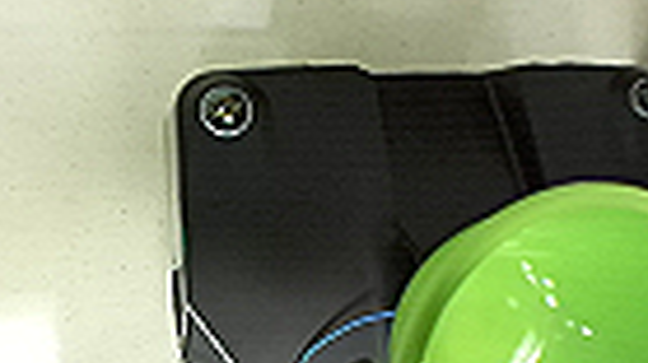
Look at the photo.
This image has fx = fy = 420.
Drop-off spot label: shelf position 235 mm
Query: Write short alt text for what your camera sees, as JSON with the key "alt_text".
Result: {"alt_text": "A shiny green rounded object in front of a black panel with screws in its corners, above a pale speckled surface"}
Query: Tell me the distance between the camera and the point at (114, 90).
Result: In this image, the depth of the point at (114, 90) is roughly 0.710 m.
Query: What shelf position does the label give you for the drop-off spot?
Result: 235 mm
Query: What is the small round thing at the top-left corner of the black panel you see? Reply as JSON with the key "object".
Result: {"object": "screw"}
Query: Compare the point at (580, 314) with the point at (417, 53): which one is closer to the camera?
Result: Comparing the point at (580, 314) with the point at (417, 53), the nearer to the camera is the point at (580, 314).
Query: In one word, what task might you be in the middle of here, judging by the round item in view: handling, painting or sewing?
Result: Handling
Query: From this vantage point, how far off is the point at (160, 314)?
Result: The point at (160, 314) appears at a camera distance of 0.672 m.
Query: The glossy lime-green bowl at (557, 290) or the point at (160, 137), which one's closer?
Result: The nearer to the camera, of the point at (160, 137) and the glossy lime-green bowl at (557, 290), is the glossy lime-green bowl at (557, 290).
